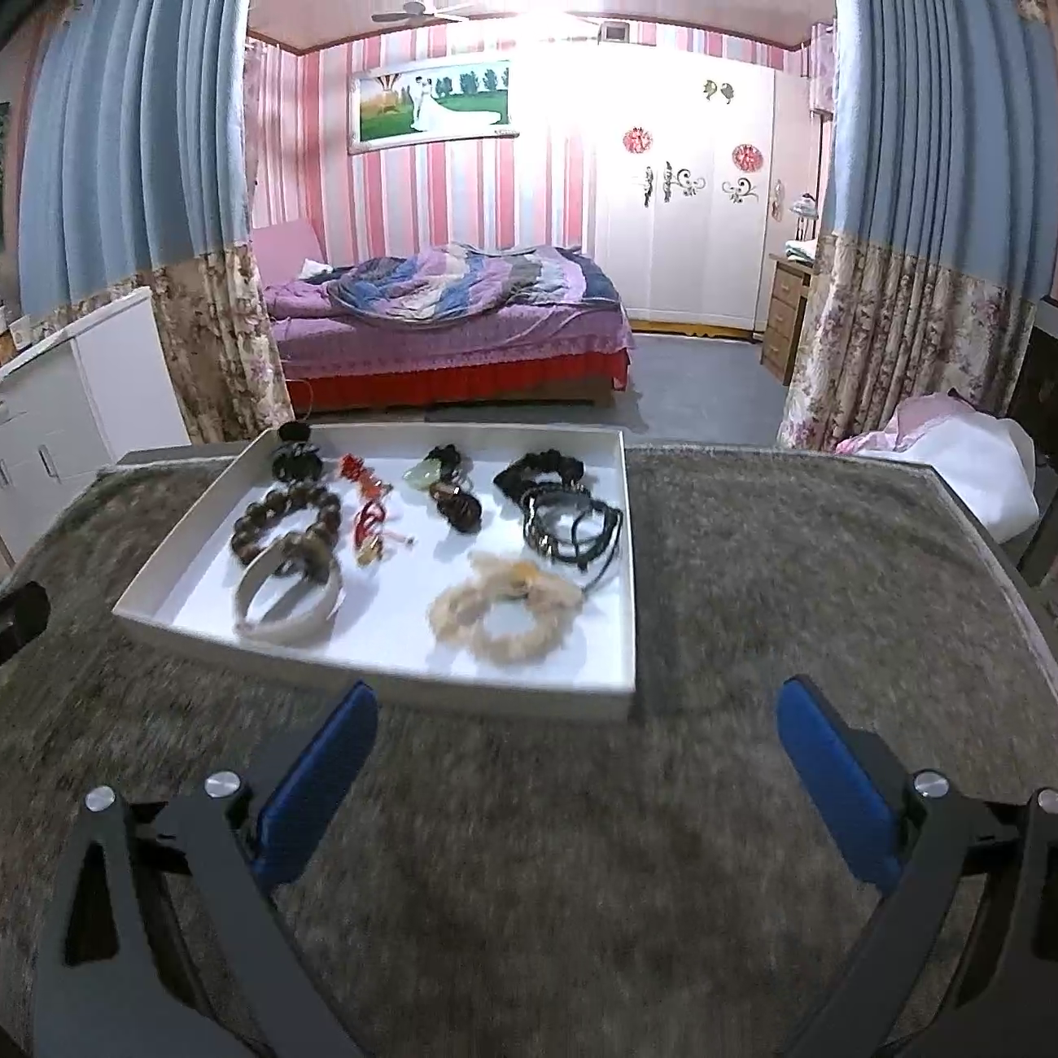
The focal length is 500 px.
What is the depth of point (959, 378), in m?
1.32
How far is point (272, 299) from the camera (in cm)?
209.5
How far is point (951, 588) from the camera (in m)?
0.31
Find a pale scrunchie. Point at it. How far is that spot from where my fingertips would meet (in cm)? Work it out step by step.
Where the fingertips would meet: at (579, 673), depth ≈ 12.9 cm
Pale scrunchie: at (553, 601), depth ≈ 28.0 cm
Forward = object depth − fingertip depth = 28.0 − 12.9 = 15.1 cm
Right of the fingertips ≈ -1.3 cm
Down from the fingertips ≈ 0.1 cm
Distance = √(forward² + right² + down²) = √(15.1² + (-1.3)² + 0.1²) = 15.2 cm
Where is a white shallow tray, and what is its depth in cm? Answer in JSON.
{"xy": [177, 604], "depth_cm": 27.3}
